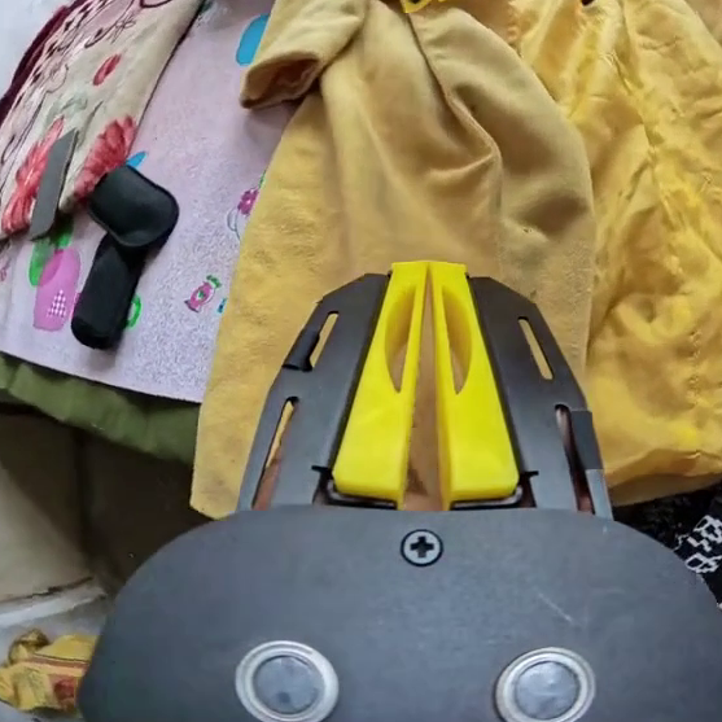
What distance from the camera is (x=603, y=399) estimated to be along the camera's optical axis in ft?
0.67

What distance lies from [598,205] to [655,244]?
0.165ft

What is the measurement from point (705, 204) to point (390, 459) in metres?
0.31

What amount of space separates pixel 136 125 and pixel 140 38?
0.23 metres

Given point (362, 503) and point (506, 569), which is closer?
point (506, 569)

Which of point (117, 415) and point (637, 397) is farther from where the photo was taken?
point (117, 415)

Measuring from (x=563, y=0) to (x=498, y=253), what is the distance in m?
0.29

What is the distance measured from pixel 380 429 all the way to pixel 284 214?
0.773ft

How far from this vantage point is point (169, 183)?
35.0 cm

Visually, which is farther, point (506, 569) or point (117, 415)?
point (117, 415)

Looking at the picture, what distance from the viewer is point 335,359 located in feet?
0.29

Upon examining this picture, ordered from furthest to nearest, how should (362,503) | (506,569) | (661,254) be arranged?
(661,254) → (362,503) → (506,569)

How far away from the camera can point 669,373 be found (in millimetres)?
182

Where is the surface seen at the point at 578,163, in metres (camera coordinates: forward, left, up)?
(0.195, -0.149, 0.130)

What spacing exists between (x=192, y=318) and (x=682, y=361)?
38.5cm

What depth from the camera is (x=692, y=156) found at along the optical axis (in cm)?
18.5

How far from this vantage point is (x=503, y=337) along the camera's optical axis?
0.09 metres

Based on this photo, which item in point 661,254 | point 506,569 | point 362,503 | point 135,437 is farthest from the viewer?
point 135,437

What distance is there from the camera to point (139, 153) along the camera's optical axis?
37.8 cm

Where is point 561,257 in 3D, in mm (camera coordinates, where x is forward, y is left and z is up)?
(202, -127, 62)

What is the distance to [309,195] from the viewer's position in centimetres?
26.4

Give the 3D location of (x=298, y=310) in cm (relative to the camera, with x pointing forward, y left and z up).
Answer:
(25.4, 4.4, 3.4)

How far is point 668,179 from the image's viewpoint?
7.72 inches
